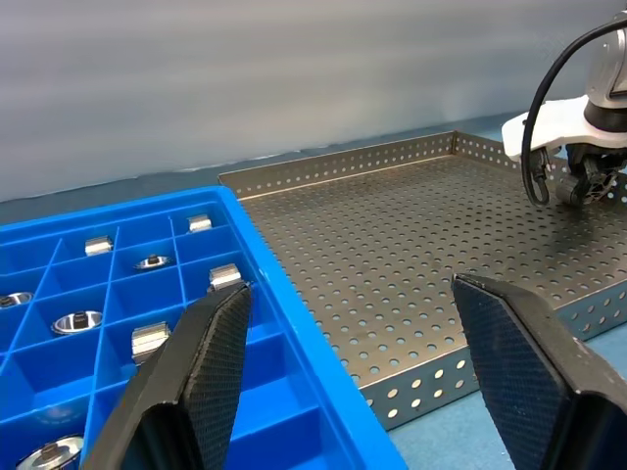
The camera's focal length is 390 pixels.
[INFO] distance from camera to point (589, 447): 61 mm
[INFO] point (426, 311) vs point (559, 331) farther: point (426, 311)
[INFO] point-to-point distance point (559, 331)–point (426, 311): 220 mm
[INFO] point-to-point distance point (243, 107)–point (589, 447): 637 mm
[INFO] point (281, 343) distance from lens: 222 mm
